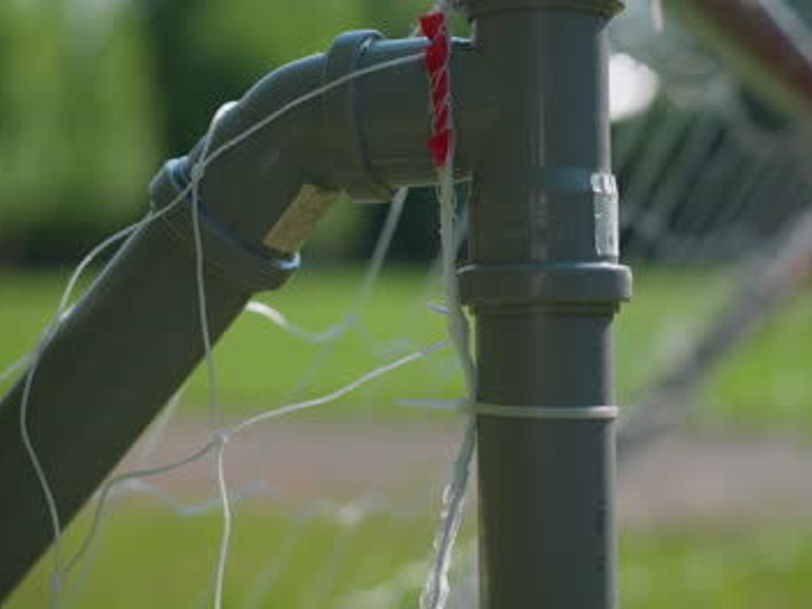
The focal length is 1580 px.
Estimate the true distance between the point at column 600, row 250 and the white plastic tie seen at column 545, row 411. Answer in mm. roughly 61 millimetres
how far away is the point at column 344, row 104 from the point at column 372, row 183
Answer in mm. roughly 30 millimetres
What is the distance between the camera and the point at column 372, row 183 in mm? roughly 576 millimetres
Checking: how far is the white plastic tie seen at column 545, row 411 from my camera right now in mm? roughly 553 millimetres
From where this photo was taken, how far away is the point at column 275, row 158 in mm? roughly 578 millimetres
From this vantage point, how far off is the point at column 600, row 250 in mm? roughly 564 millimetres
